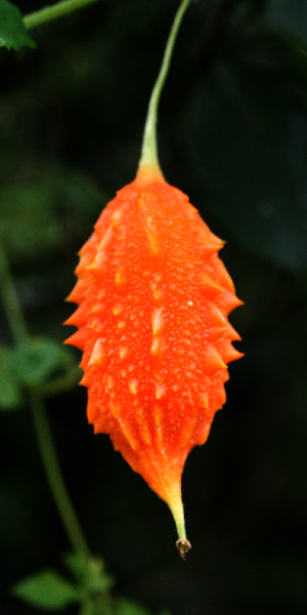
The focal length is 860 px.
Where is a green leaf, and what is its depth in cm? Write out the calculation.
Location: (46, 590)
Edge pixels: (12, 587), (78, 593)
Size in pixels = √((78 - 12)² + (593 - 587)²) = 66 px
Physical size ≈ 1.4 cm
Distance from the camera = focal length × physical size / size in pixels = 860 × 1.4 / 66 = 18.2 cm
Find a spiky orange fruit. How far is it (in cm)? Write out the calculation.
Location: (152, 329)
Edge pixels: (146, 169), (183, 550)
Size in pixels = √((183 - 146)² + (550 - 169)²) = 383 px
Physical size ≈ 6.0 cm
Distance from the camera = focal length × physical size / size in pixels = 860 × 6.0 / 383 = 13.5 cm
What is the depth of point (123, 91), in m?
0.250
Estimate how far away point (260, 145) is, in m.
0.205
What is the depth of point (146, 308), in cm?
13.3
